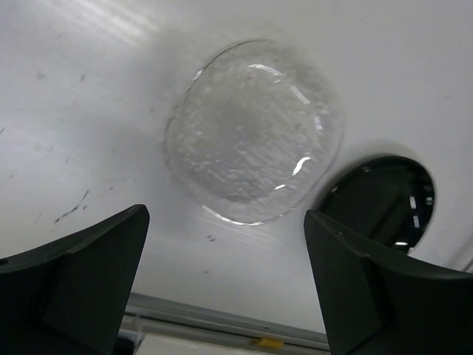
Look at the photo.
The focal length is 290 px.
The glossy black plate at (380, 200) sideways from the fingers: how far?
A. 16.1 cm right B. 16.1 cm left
A. 16.1 cm right

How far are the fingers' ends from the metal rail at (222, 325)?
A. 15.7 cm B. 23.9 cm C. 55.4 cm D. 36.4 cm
B. 23.9 cm

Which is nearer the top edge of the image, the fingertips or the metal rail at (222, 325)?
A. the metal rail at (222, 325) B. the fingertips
B. the fingertips

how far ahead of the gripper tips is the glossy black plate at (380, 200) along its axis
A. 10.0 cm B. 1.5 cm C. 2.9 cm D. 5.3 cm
A. 10.0 cm

